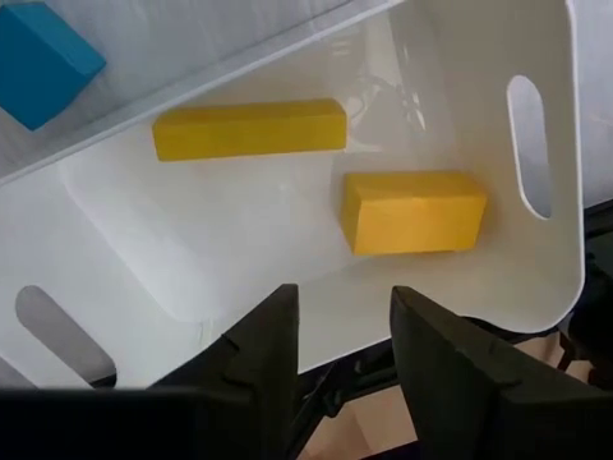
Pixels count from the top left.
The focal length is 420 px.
(1) In this picture, how far from the camera is the spot at pixel column 19, row 205?
A) 155 mm B) 39 mm C) 20 mm D) 78 mm
Solution: A) 155 mm
(2) In this picture, how far from the camera is the spot at pixel column 530, row 412?
A) 32 mm B) 18 mm C) 54 mm D) 94 mm
Solution: C) 54 mm
(3) In this picture, how far from the camera is the spot at pixel column 174, row 320?
A) 400 mm B) 234 mm
Solution: B) 234 mm
